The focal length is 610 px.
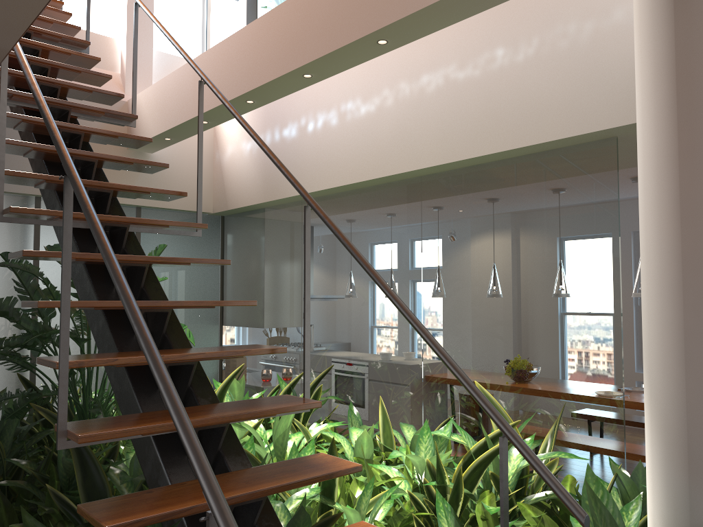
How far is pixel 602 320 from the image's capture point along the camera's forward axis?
110 inches

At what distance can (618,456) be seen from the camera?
2722 mm

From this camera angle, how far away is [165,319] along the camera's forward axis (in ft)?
7.02

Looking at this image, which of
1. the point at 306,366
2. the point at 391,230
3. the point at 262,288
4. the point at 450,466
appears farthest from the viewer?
the point at 262,288

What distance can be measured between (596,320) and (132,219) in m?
2.10

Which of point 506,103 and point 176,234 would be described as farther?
point 506,103

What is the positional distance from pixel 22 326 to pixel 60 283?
135cm

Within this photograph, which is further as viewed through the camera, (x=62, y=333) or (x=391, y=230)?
(x=391, y=230)

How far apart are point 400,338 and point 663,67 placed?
236 cm

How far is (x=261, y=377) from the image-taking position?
4.89m

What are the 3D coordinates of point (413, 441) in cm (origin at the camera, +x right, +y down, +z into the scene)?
(32, 91, 312)

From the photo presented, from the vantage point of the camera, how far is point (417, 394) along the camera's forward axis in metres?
3.64

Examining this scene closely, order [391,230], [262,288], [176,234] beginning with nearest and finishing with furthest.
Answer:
[176,234], [391,230], [262,288]

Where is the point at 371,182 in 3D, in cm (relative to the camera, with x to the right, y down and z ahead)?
(13, -52, 391)

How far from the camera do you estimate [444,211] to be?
3534 mm

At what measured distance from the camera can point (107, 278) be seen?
227cm

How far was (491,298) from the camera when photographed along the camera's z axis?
3.27 meters

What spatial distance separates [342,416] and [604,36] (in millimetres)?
2776

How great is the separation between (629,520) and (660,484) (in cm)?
40

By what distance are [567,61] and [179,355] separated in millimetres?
2173

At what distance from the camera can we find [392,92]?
12.1 feet

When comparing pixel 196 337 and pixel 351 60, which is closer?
pixel 351 60

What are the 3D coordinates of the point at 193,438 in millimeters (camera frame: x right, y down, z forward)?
(-267, 296, 1030)
